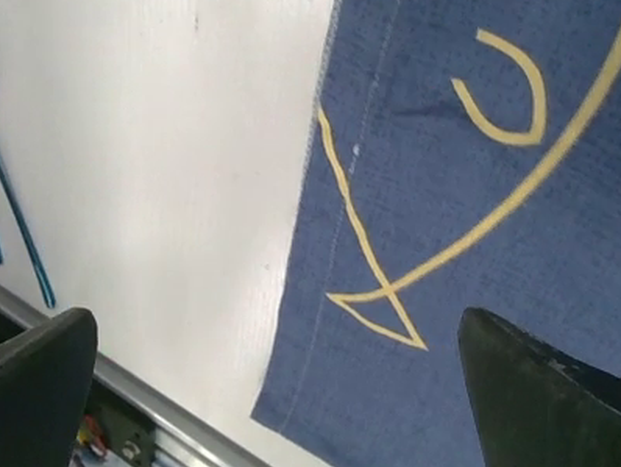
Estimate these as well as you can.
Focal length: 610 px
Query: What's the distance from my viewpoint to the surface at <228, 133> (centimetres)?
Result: 26.6
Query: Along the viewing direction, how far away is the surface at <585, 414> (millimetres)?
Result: 89
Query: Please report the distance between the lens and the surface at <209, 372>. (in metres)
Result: 0.380
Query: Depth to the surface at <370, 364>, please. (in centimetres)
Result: 29.1
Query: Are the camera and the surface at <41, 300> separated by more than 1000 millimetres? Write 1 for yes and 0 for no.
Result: 0
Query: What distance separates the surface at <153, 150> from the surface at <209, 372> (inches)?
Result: 6.0
